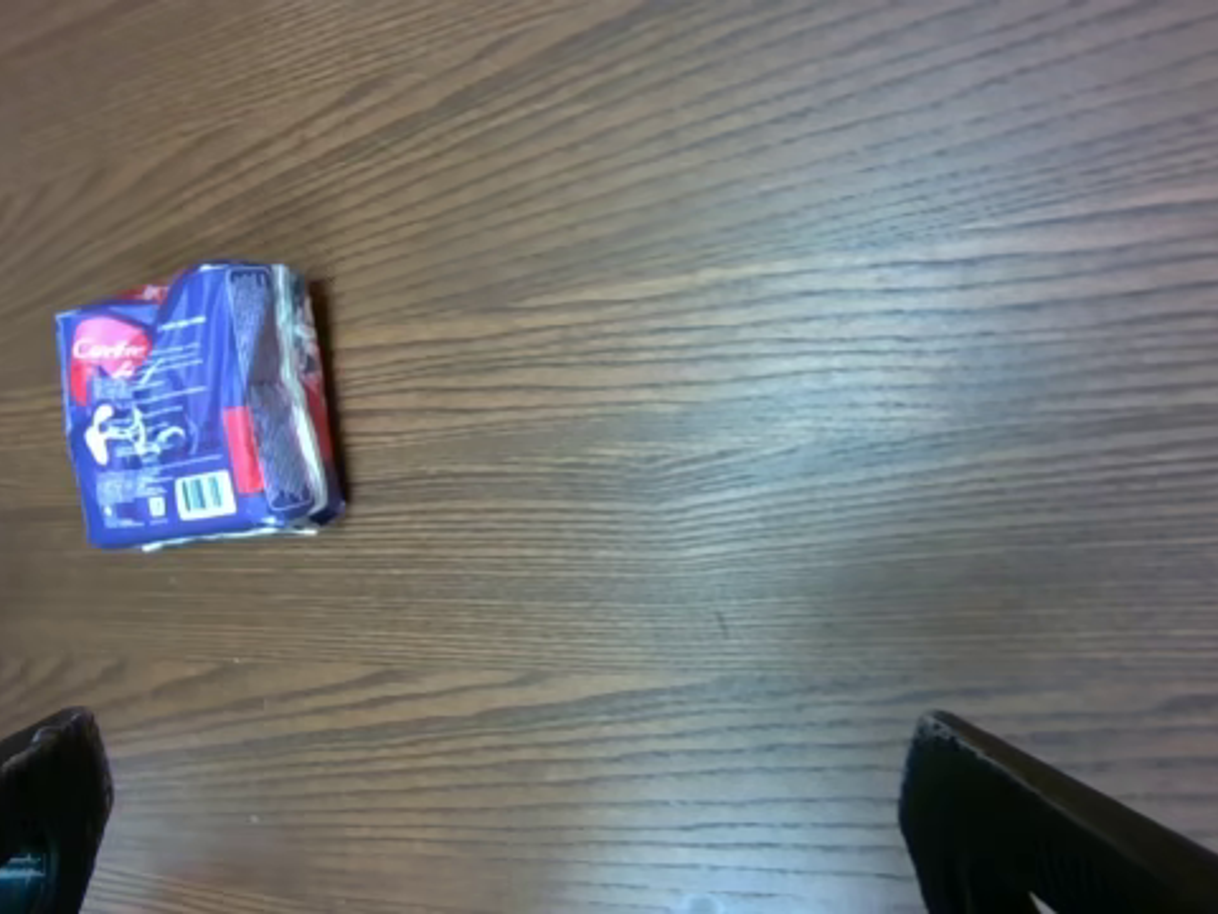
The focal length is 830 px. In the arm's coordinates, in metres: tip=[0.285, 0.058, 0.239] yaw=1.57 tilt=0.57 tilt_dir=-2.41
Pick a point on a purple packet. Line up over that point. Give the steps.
Purple packet: pixel (194, 392)
Spot straight below the gripper: (751, 532)
Gap right in the picture ≈ -0.234 m
Gap up in the picture ≈ 0.057 m
Picture right, in the arm's axes = (cos(yaw), sin(yaw)) = (cos(1.57), sin(1.57)) = (0.001, 1.000)
Picture up, in the arm's axes = (-sin(yaw), cos(yaw)) = (-1.000, 0.001)
Move = gap right · picture right + gap up · picture up = -0.234 · (0.001, 1.000) + 0.057 · (-1.000, 0.001) = (-0.057, -0.234) m
Target = tip + move = (0.285, 0.058) + (-0.057, -0.234) = (0.228, -0.176) m
Length of the move = √((-0.057)² + (-0.234)²) = 0.241 m
Lined up already (within 0.02 m)? 0.241 ≥ 0.02, so no
